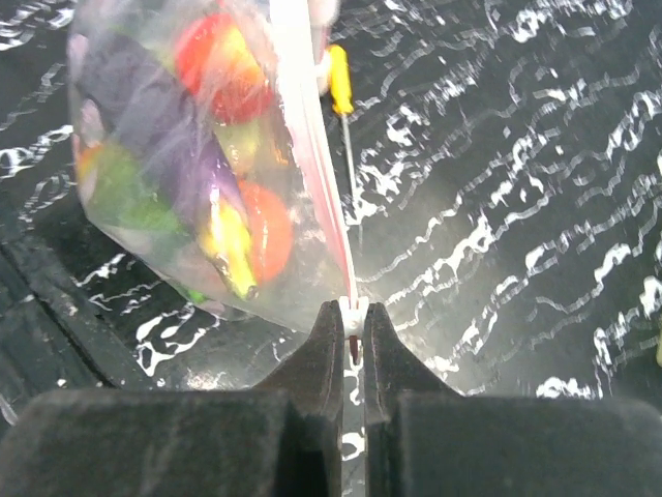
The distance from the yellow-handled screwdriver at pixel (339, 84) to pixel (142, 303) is 27 centimetres.
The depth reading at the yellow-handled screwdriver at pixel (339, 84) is 44 centimetres.
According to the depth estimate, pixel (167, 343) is 39 centimetres from the camera.
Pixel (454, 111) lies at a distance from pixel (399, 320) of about 22 centimetres.
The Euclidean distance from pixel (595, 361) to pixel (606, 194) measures 17 centimetres.
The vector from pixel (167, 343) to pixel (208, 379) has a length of 5 centimetres.
